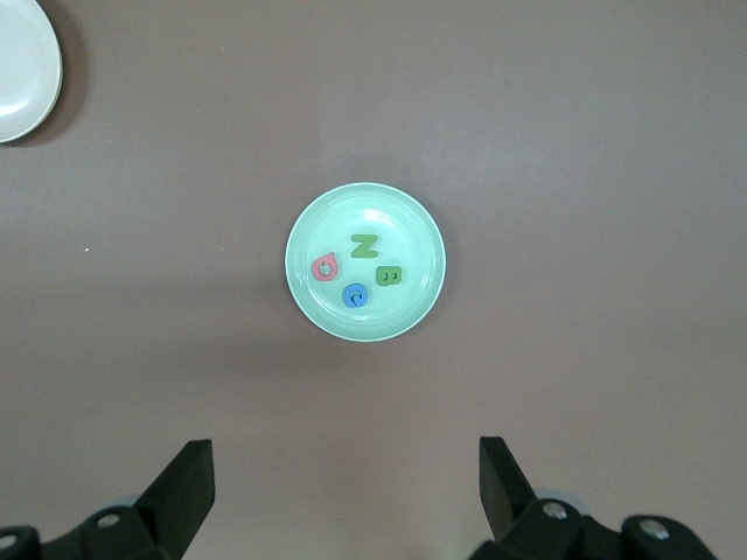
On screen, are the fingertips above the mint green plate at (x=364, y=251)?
no
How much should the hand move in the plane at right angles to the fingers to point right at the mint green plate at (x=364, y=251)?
0.000 m right, 0.050 m up
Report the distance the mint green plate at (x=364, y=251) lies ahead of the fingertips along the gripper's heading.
0.422 m
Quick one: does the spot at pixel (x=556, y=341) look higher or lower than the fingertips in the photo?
higher
